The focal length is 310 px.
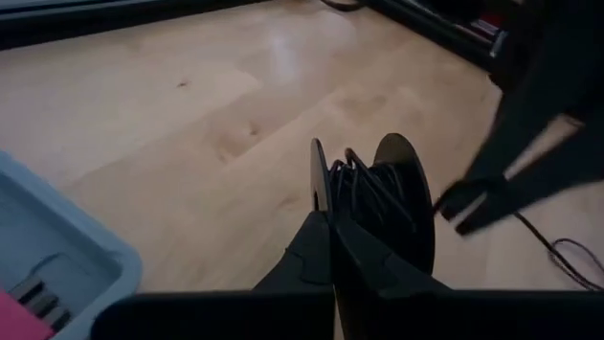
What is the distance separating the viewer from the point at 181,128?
210 mm

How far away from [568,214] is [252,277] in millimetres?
293

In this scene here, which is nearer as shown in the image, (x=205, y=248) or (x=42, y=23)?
(x=205, y=248)

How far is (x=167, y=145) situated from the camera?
19.7 cm

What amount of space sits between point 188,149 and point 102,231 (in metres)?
0.09

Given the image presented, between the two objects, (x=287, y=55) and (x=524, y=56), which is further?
(x=287, y=55)

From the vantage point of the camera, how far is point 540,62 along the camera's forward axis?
8.8cm

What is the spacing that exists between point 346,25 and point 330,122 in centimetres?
23.6

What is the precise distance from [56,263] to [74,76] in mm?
146

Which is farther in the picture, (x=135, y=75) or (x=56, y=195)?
(x=135, y=75)

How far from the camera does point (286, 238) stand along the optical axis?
0.18 meters

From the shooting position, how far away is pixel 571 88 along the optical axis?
8.4cm

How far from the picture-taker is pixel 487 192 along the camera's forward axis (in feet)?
0.28

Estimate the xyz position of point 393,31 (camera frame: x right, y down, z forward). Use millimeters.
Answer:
(142, -214, 477)

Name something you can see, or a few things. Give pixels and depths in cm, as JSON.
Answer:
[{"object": "puck", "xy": [393, 205], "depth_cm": 11.3}]

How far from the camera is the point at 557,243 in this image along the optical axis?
0.24 meters

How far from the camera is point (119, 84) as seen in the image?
0.22m

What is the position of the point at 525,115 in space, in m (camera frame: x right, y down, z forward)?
(0.063, -0.015, 0.086)
